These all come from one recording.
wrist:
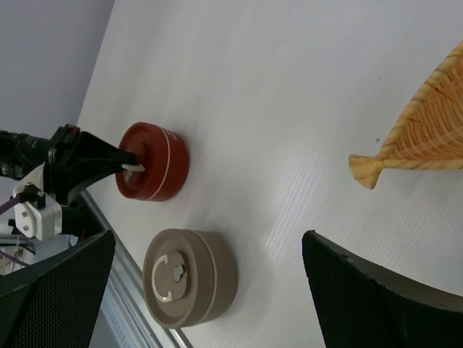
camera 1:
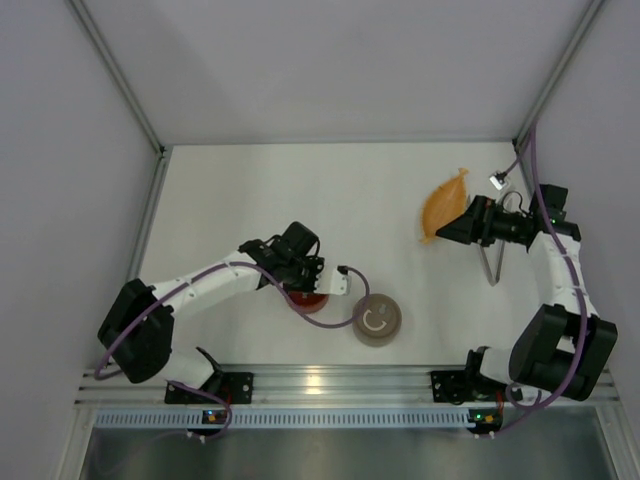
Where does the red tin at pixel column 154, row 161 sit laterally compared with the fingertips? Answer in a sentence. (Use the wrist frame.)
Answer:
I need to move sideways to line up with the red tin at pixel column 154, row 161, and the move is 7.8 cm to the left.
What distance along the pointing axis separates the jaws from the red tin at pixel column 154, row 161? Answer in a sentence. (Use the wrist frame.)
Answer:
Counting only the direction the gripper points, the red tin at pixel column 154, row 161 is ahead of the jaw tips by 23.6 cm.
